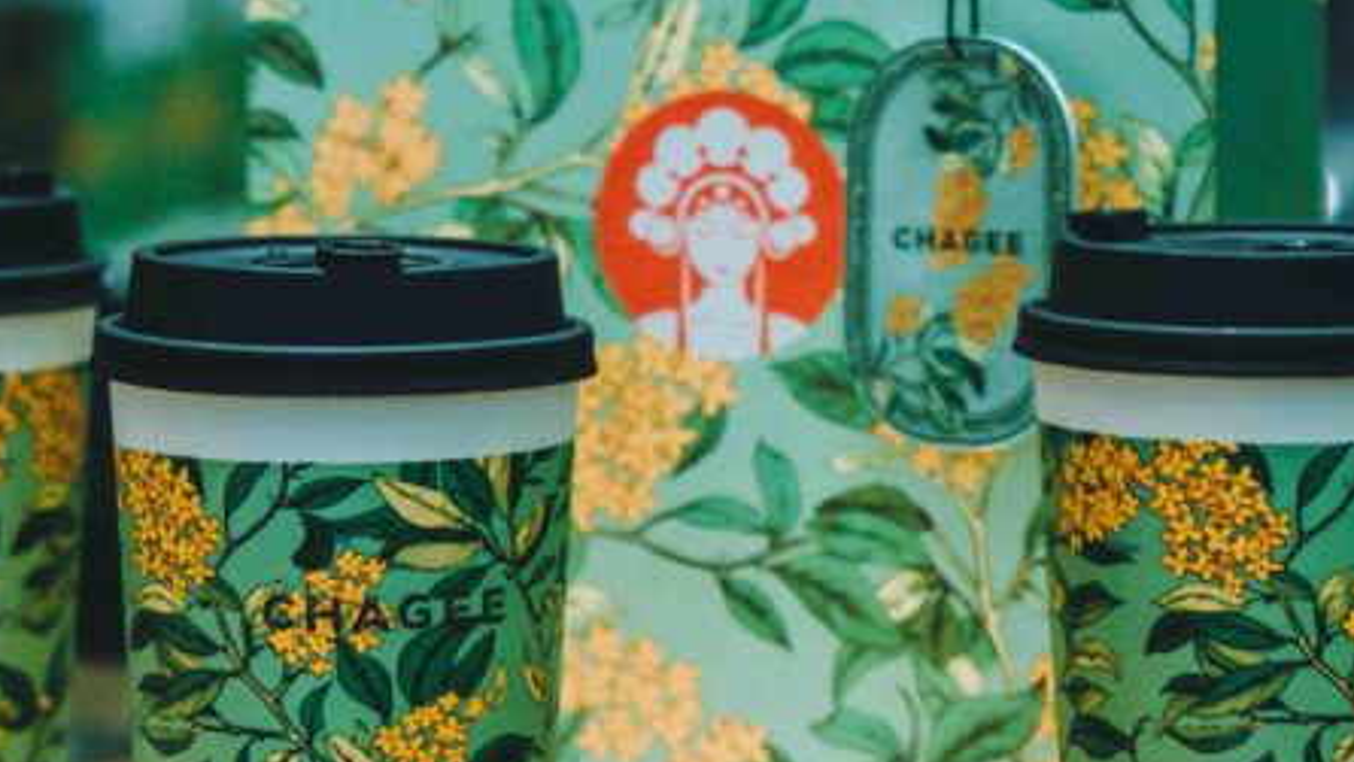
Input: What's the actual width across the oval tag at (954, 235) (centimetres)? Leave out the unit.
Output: 4.1
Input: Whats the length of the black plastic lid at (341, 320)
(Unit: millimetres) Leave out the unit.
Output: 87
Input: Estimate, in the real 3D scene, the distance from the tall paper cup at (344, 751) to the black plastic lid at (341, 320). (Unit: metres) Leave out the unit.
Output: 0.077
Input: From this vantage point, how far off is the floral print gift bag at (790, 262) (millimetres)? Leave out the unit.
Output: 1135
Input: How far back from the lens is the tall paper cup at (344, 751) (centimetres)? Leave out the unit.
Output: 100.2
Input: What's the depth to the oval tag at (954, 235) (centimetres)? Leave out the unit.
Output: 111.8
